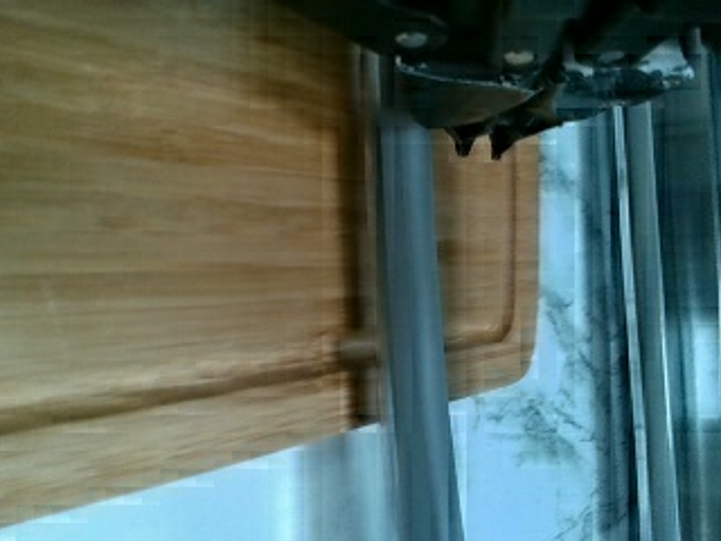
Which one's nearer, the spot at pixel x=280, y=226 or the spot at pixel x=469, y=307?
The spot at pixel x=280, y=226 is in front.
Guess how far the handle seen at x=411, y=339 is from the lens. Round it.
About 0.17 metres.
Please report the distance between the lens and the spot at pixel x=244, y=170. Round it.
Looks like 0.15 metres.
